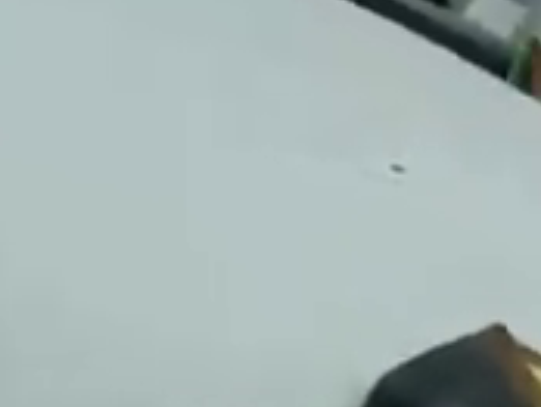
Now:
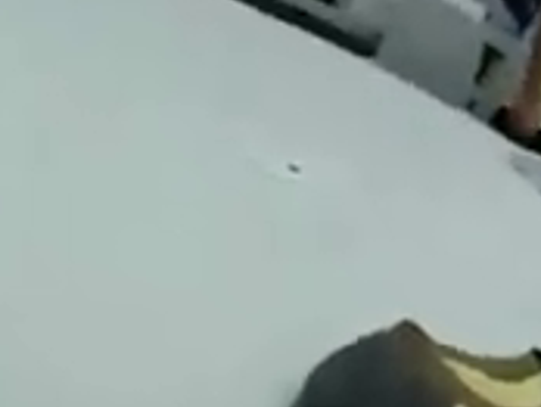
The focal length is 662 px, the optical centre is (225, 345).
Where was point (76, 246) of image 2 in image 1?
[182, 232]
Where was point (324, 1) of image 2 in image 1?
[437, 3]
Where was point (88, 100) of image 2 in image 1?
[199, 94]
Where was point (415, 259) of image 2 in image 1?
[510, 264]
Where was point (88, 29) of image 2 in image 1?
[201, 25]
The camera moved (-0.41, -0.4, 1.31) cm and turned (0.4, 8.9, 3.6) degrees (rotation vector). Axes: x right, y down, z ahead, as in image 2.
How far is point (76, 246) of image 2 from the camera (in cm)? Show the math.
Same point in image 1: (182, 232)
Lens distortion: small
With the camera's turn undone = (182, 232) rotated by (-0.4, -8.9, -3.6) degrees = (70, 240)
Parallax in x = 70 - 76 = -6 px, too small to triangulate
Estimated depth ~ 24.6 cm
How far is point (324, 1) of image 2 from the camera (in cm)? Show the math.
Same point in image 1: (437, 3)
Lens distortion: too large to triangulate
Estimated depth ~ 198.4 cm
